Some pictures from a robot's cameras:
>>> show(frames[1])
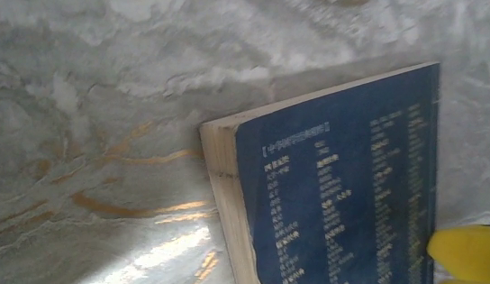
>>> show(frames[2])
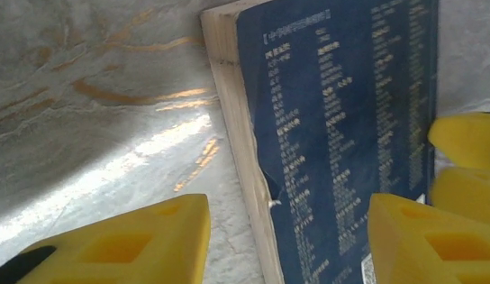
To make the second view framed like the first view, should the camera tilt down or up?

Up

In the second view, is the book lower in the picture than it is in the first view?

No

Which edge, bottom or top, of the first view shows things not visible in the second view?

Top

